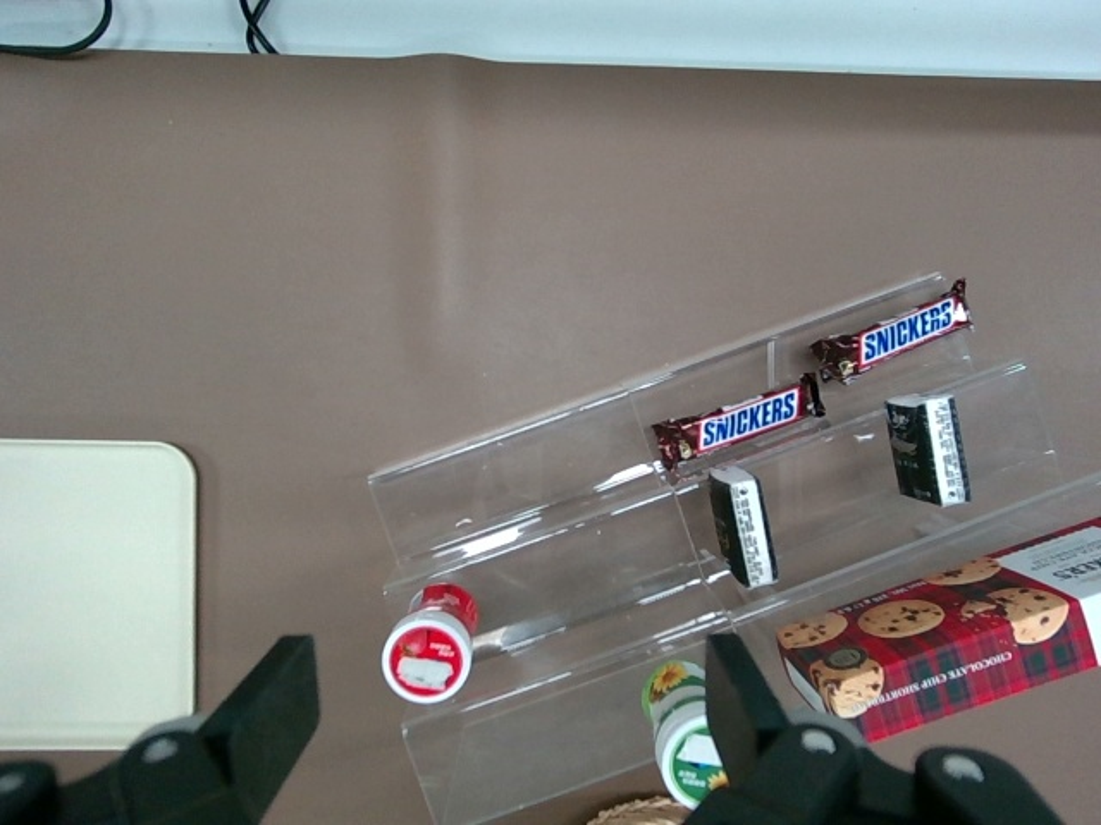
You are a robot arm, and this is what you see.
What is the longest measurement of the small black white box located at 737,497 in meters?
~0.079 m.
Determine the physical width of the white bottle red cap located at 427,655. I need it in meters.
~0.050 m.
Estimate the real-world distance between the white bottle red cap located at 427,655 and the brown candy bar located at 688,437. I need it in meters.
~0.235 m.
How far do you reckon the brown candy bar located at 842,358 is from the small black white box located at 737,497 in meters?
~0.167 m.
